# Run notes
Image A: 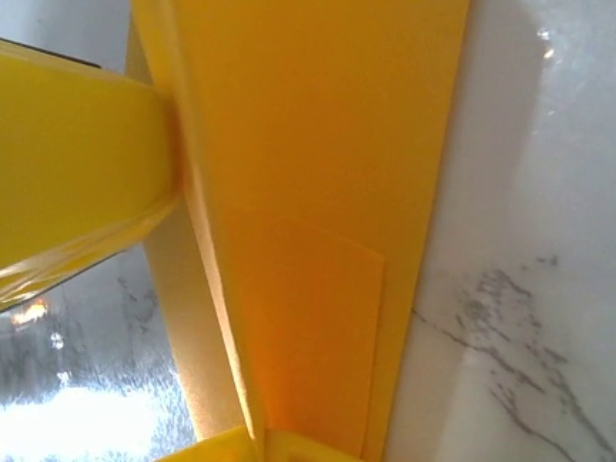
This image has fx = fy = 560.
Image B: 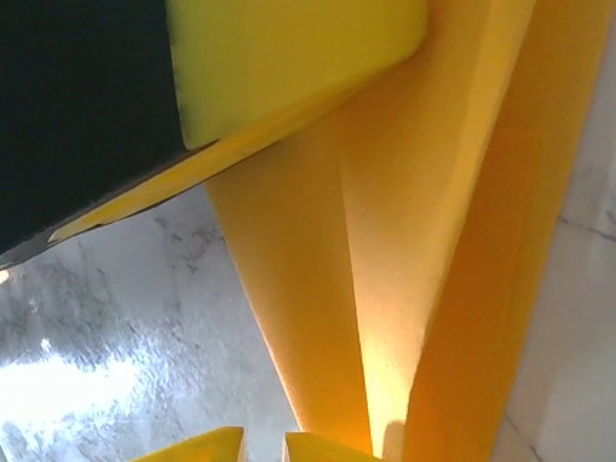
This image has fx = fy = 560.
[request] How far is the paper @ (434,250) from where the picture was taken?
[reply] 0.089 m
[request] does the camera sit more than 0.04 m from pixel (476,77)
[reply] yes
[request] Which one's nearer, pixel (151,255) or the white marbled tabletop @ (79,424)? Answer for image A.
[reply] pixel (151,255)
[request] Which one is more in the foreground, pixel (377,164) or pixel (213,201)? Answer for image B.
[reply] pixel (377,164)
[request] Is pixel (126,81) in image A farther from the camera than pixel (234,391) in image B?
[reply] no
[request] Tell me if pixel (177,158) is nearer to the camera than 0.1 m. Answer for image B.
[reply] yes
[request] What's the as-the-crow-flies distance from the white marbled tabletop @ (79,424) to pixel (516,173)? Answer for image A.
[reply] 0.174 m
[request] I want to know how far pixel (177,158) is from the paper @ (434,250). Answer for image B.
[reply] 0.045 m
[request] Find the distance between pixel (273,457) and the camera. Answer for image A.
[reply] 0.078 m
